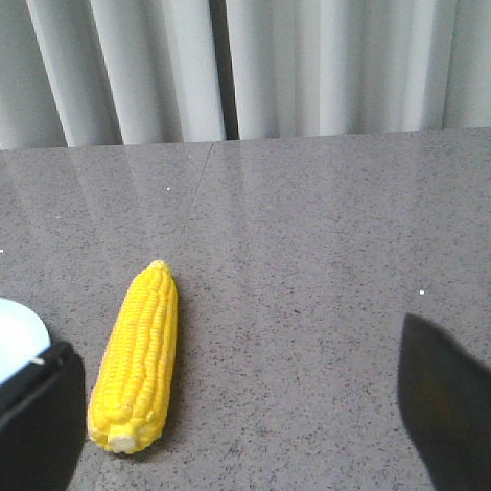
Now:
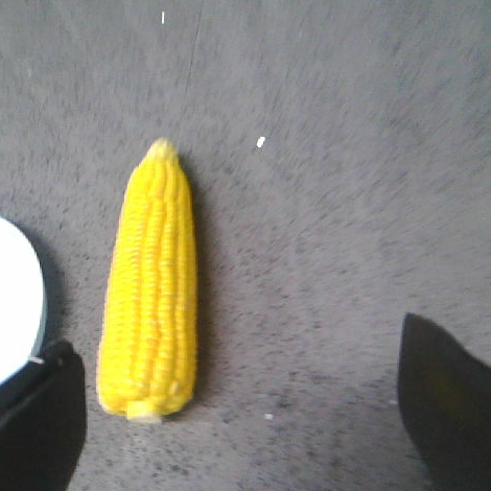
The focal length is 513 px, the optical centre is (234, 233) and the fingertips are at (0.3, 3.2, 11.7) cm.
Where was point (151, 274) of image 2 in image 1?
[143, 335]
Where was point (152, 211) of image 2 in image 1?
[148, 297]
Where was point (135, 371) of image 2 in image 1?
[123, 397]
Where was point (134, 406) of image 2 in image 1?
[116, 429]
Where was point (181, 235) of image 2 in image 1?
[168, 317]
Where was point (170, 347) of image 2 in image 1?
[152, 385]
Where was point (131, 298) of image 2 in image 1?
[125, 349]
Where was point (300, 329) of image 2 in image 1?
[252, 398]
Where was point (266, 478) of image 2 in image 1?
out of view
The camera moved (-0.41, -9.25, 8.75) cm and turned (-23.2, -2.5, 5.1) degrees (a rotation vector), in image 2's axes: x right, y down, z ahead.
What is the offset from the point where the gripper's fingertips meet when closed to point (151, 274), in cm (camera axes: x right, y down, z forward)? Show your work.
In image 1: (143, 335)
Lens distortion: small
Corrected for the turn = (143, 335) rotated by (23.2, 2.5, -5.1) degrees = (166, 131)
Shift in y = 131 - 274 = -143 px
Pixels from centre = 131 - 233 = -102 px
Depth = (focal length * move down - pixels from centre * move ahead) / shift = (513 * (-9.25) - (-102) * 8.75) / (-143) = (-4745.25 - (-892.5)) / (-143) = -3852.75 / (-143) = 26.9 cm
Right of the camera = (x - centre x) * depth / focal length = (151 - 234) * 26.9 / 513 = -4.4 cm
Down from the camera = (y - centre y) * depth / focal length = (274 - 233) * 26.9 / 513 = 2.1 cm
Offset = (right, down, depth) - fingertips = (-4.4, 2.1, 26.9) - (0.3, 3.2, 11.7) = (-4.7, -1.1, 15.2) cm
Between the fingers? no
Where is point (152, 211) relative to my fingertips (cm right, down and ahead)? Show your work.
In image 1: (148, 297)
Lens distortion: small
Corrected for the turn = (148, 297) rotated by (23.2, 2.5, -5.1) degrees = (166, 92)
Shift in y = 92 - 211 = -119 px
Pixels from centre = 92 - 233 = -141 px
Depth = (focal length * move down - pixels from centre * move ahead) / shift = (513 * (-9.25) - (-141) * 8.75) / (-119) = (-4745.25 - (-1233.75)) / (-119) = -3511.5 / (-119) = 29.5 cm
Right of the camera = (x - centre x) * depth / focal length = (152 - 234) * 29.5 / 513 = -4.7 cm
Down from the camera = (y - centre y) * depth / focal length = (211 - 233) * 29.5 / 513 = -1.3 cm
Offset = (right, down, depth) - fingertips = (-4.7, -1.3, 29.5) - (0.3, 3.2, 11.7) = (-5.0, -4.5, 17.8) cm
Between the fingers? no
